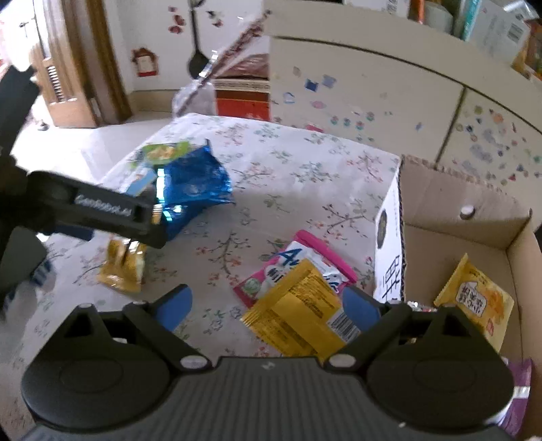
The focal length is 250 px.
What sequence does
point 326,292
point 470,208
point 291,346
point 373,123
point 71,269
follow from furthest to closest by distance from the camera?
1. point 373,123
2. point 71,269
3. point 470,208
4. point 326,292
5. point 291,346

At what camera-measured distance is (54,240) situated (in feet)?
0.789

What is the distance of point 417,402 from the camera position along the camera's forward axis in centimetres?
3.7

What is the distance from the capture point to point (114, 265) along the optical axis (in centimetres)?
20.4

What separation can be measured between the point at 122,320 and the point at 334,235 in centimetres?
19.9

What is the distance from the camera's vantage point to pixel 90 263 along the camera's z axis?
21.9 centimetres

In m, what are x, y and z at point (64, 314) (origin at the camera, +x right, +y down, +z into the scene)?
(-0.204, 0.086, 0.181)

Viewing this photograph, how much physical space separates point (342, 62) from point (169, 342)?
329 mm

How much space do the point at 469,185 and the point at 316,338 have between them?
0.194 meters

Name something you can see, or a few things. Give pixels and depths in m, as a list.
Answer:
- yellow packet (474,299): 0.158 m
- pink packet (303,254): 0.207 m
- open cardboard box (457,244): 0.214 m
- sticker-covered cabinet (373,95): 0.271 m

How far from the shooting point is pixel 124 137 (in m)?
0.922

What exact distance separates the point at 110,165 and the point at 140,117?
381 mm

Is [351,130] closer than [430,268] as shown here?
No

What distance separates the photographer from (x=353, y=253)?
222 mm

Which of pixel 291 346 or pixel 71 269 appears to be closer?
pixel 291 346

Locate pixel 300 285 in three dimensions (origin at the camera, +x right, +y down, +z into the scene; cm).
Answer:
(2.3, 4.0, 17.6)

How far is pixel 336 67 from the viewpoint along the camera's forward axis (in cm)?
26.5

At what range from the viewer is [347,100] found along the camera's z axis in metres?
0.293
